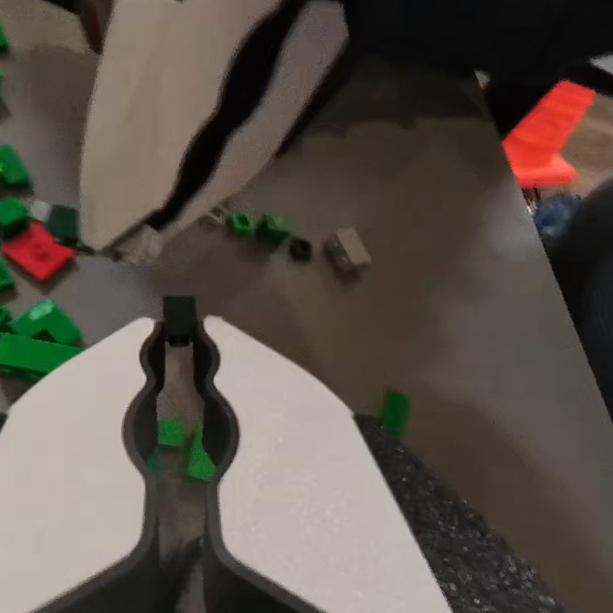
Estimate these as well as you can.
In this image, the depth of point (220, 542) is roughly 0.069 m.
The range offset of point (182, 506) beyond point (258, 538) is 0.079 m.
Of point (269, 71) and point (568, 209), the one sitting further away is point (568, 209).
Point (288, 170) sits 0.244 m from the camera.
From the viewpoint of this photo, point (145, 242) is 0.132 m away.
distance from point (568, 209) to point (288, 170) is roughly 0.304 m
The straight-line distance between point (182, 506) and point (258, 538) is 0.089 m.
